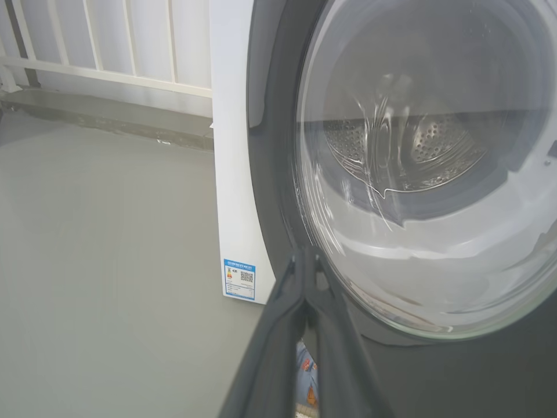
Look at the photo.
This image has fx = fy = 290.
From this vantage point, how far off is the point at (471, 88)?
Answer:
It's about 345 millimetres away.
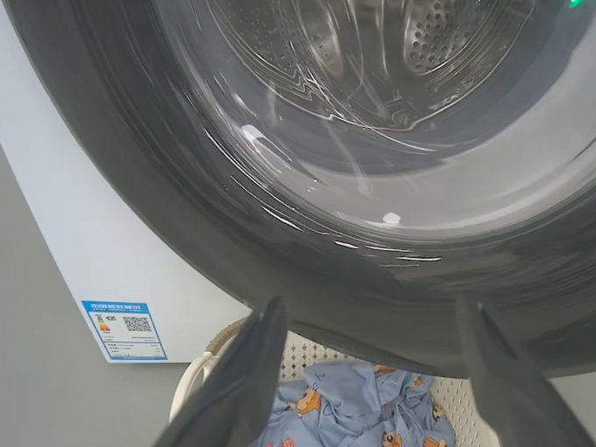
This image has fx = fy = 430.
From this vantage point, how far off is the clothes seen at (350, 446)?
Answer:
It's about 402 millimetres away.
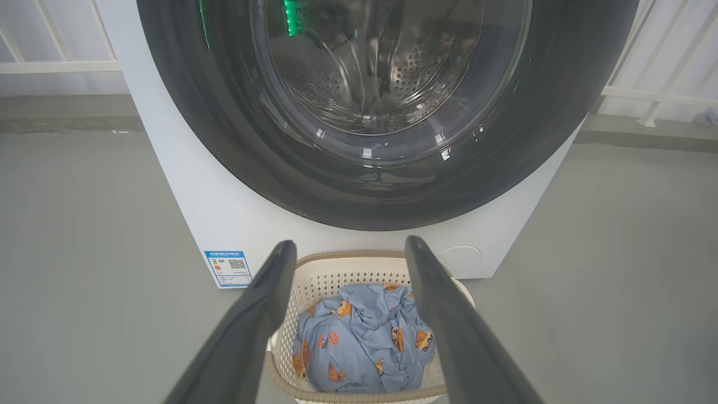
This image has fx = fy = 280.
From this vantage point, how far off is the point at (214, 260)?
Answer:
It's about 481 millimetres away.
